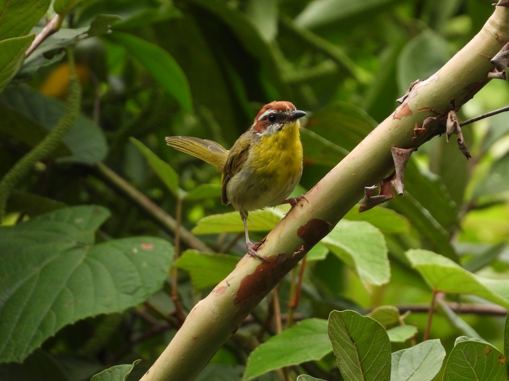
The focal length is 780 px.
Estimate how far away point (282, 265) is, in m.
0.29
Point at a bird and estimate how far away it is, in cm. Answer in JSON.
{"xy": [256, 161], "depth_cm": 44.4}
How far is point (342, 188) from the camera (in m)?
0.29
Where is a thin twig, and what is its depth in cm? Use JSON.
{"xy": [175, 268], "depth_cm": 41.7}
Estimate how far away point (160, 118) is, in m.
0.50
